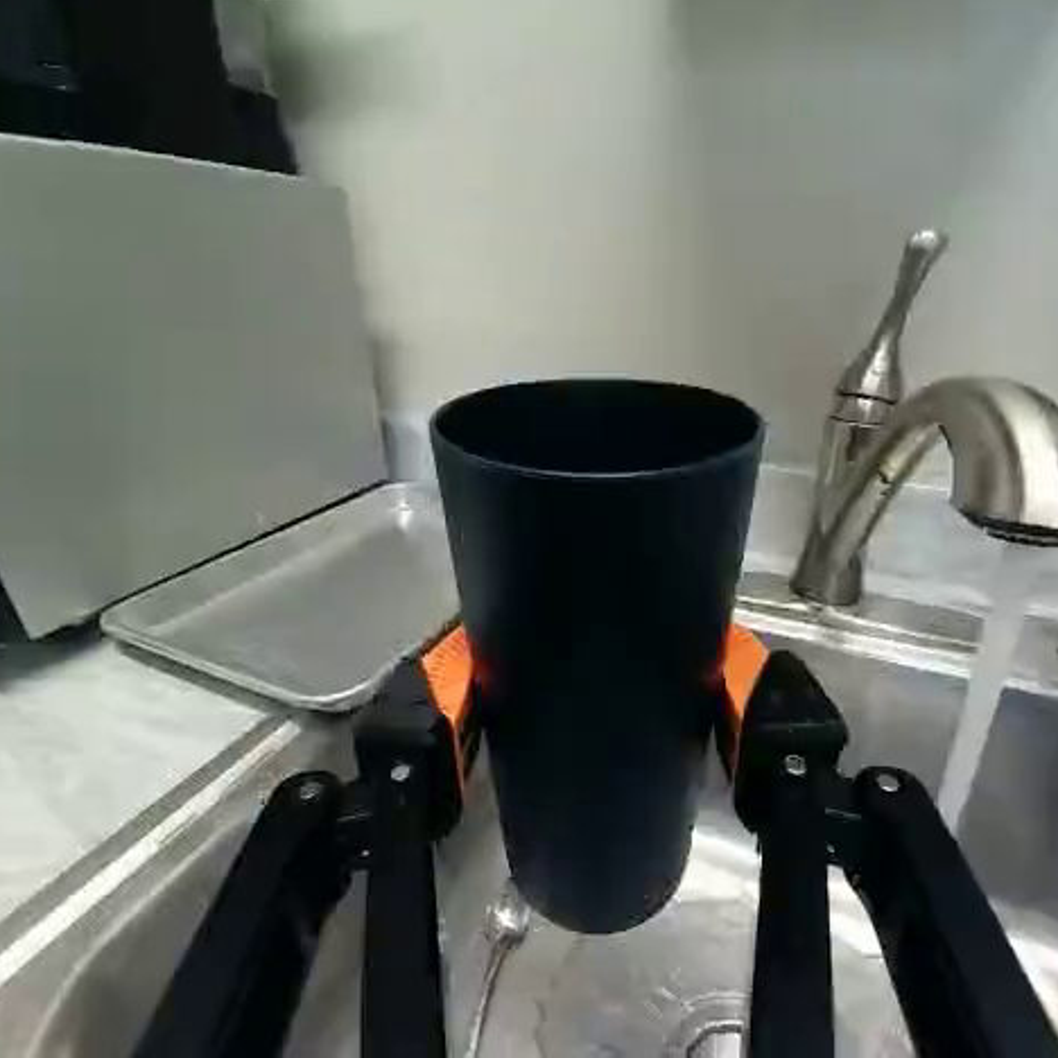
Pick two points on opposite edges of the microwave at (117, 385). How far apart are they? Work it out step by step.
Real span ≈ 30.3 cm
Edge pixels: (117, 148), (117, 600)
Span in pixels = 600 - 148 = 452 px
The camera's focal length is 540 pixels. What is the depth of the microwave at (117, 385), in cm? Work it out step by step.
Distance from the camera = focal length * real span / span in pixels = 540 * 30.3 / 452 = 36.2 cm
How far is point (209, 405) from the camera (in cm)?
42.5
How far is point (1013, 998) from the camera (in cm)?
8.0
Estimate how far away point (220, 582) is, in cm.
45.1
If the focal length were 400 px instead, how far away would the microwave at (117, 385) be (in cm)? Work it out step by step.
Distance from the camera = focal length * real span / span in pixels = 400 * 30.3 / 452 = 26.8 cm
